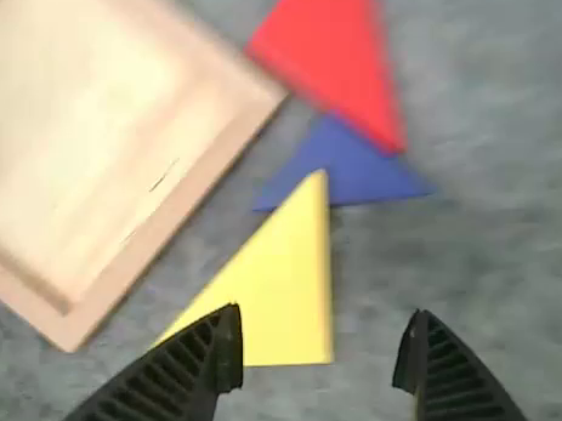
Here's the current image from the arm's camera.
- how far apart pixel column 9, row 249 and pixel column 336, row 371
Report lengths in cm. Just the number.
= 13.1
- So how far away from us is pixel column 9, row 249 in this picture, in cm? Just the number.
= 20.4
- How far back from the lens is pixel column 283, row 16, in cm? Just the number.
= 20.9
- How far away does pixel column 376, row 320 sit from the point where this was shot, in cm? Just the number.
= 20.9
- Is pixel column 92, row 182 less than 30cm out from the lens?
= yes
- Let me check the distance from pixel column 58, row 62 to pixel column 376, row 320. Report lengths in cm. Just the number.
= 15.6
- From where this photo was taken, how far away is pixel column 527, row 58, in cm? Just the number.
= 21.9
- From the camera, how far is pixel column 58, row 62, in cm? Just the number.
= 21.1
